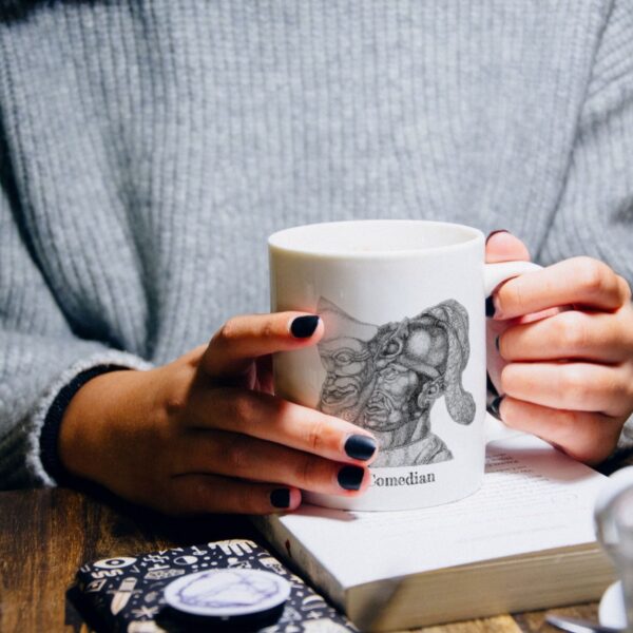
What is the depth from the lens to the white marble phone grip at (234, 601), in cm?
60.7
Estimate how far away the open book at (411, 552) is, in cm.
63.4
